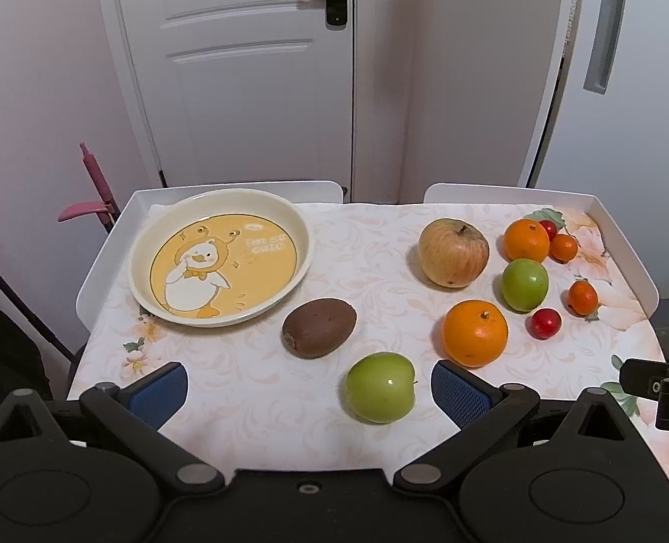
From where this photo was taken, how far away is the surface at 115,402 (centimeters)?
8.2 cm
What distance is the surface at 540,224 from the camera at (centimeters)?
41.0 cm
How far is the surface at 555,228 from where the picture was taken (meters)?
0.438 m
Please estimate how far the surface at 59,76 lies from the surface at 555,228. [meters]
1.210 m
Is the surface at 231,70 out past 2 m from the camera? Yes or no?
no
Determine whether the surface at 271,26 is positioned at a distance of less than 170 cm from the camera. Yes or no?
yes
